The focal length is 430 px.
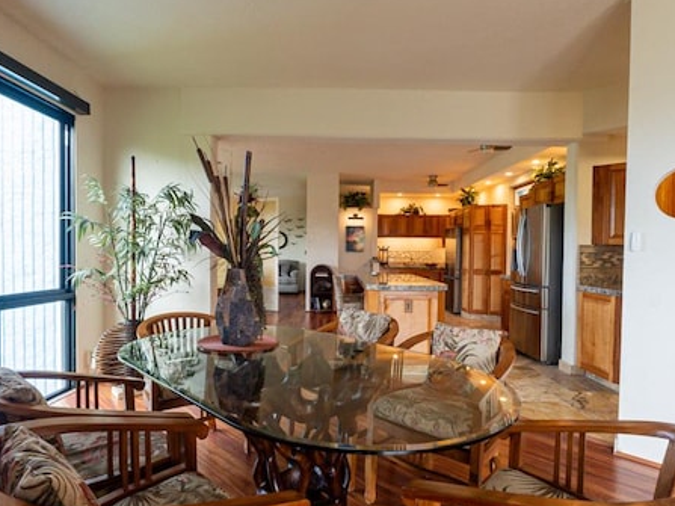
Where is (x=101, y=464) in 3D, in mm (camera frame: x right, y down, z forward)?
(-821, 740, 1489)

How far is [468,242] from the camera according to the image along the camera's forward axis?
7265 millimetres

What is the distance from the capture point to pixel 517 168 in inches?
222

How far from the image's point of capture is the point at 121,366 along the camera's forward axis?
127 inches

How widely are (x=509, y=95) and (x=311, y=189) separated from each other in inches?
159

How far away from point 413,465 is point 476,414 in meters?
0.99

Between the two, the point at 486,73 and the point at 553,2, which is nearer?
the point at 553,2

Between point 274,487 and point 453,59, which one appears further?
point 453,59

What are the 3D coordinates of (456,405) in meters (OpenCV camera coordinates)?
(0.43, 0.55, 1.52)

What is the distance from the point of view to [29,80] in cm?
288

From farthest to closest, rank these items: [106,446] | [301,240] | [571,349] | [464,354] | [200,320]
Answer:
[301,240], [571,349], [200,320], [464,354], [106,446]

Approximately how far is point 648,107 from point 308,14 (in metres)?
2.03

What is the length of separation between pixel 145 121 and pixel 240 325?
8.84 feet

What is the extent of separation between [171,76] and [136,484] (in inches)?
130

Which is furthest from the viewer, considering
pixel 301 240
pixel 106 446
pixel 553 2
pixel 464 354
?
pixel 301 240

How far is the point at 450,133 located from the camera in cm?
390

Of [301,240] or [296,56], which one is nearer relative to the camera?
[296,56]

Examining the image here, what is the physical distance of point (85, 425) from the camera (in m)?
1.24

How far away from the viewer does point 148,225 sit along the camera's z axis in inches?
135

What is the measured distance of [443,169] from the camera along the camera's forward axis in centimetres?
707

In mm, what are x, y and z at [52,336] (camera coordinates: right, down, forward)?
(-2263, 664, 3419)

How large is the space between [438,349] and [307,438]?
3.99ft

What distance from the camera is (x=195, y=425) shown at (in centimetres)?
135
